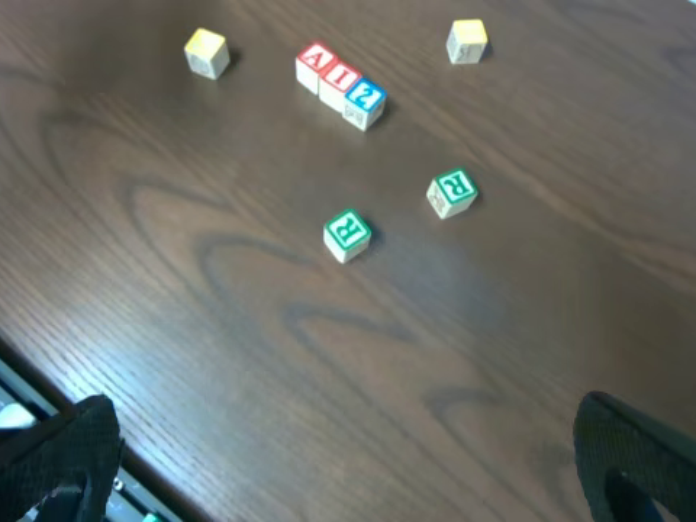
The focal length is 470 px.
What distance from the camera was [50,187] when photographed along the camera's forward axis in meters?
0.42

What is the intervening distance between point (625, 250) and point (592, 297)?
61 mm

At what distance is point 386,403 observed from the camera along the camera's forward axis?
0.37 m

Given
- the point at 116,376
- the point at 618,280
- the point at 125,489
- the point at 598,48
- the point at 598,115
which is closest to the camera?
the point at 125,489

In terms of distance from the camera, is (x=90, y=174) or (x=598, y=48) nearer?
(x=90, y=174)

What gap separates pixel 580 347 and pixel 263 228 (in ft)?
0.95

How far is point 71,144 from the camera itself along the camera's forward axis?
435 millimetres

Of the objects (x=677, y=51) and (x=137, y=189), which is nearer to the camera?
(x=137, y=189)

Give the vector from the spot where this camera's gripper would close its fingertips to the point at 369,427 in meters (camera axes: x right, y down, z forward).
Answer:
(0.018, 0.095, 0.272)

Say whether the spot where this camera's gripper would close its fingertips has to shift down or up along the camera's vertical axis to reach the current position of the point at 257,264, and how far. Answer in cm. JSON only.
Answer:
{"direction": "up", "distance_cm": 3.1}

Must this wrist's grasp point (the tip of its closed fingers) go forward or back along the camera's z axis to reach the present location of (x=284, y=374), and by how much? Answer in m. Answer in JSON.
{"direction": "forward", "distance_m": 0.282}

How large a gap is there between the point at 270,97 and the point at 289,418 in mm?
303

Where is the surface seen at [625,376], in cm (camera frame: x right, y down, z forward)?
(23.1, 9.6, 39.3)

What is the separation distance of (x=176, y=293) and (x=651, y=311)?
0.41 meters

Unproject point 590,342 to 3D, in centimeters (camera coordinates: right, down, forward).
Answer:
(20.6, 6.9, 40.0)

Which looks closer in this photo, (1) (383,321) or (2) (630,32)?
(1) (383,321)

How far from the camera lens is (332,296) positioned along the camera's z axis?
1.314 ft

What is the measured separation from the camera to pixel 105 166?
0.43 metres

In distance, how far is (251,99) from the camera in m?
0.46

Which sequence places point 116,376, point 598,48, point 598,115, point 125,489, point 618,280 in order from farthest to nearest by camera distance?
1. point 598,48
2. point 598,115
3. point 618,280
4. point 116,376
5. point 125,489

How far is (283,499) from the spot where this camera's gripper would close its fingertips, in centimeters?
29.2

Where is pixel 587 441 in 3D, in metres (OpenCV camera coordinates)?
(0.045, 0.034, 0.089)

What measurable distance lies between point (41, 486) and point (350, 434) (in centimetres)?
31.0

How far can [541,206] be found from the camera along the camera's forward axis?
0.44 metres

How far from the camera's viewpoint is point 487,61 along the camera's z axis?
497 millimetres

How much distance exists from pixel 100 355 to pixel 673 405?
467mm

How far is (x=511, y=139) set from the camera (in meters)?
0.47
